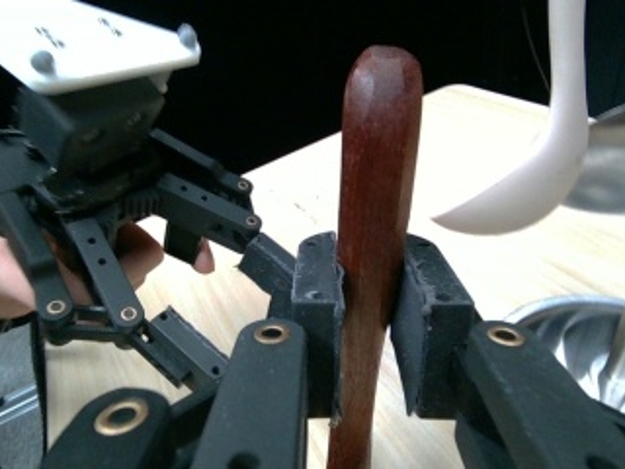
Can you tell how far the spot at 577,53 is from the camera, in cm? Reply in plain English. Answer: The camera sees the spot at 577,53 at a depth of 15.6 cm.
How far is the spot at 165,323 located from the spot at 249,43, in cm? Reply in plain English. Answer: The distance of the spot at 165,323 from the spot at 249,43 is about 103.0 cm.
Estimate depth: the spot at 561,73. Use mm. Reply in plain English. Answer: The camera sees the spot at 561,73 at a depth of 160 mm.
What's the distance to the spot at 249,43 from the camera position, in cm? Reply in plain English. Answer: The spot at 249,43 has a depth from the camera of 104.7 cm.
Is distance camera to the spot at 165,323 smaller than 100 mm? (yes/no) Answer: no
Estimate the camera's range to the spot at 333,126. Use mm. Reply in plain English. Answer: Relative to the camera, the spot at 333,126 sits at a depth of 1266 mm.
